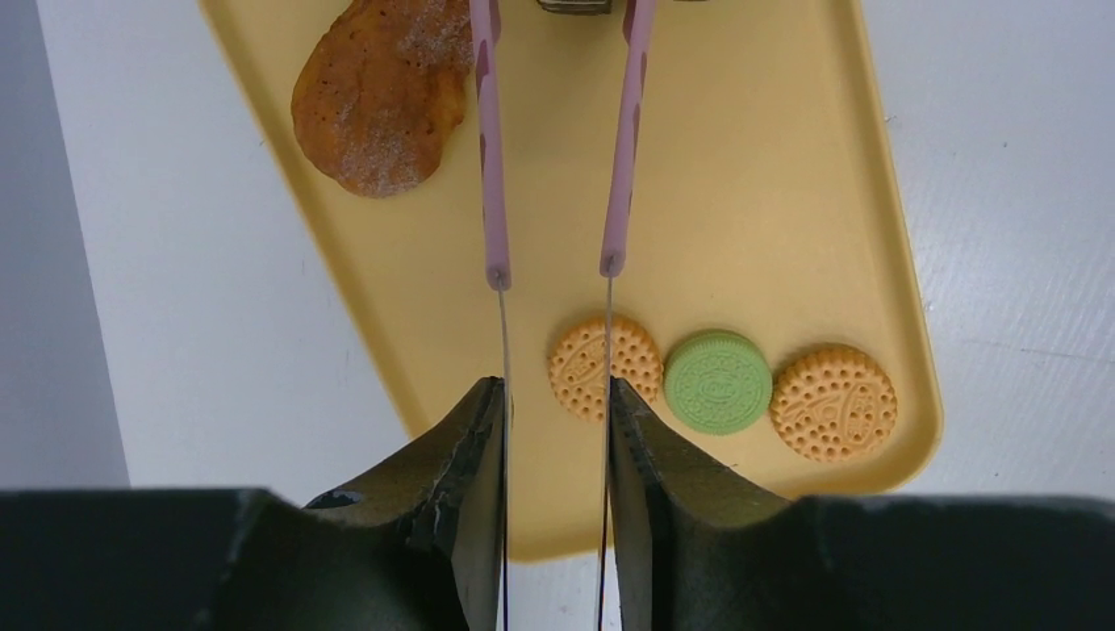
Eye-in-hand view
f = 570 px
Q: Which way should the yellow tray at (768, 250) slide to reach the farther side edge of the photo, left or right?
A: Left
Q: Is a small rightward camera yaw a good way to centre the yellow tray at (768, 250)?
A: Yes
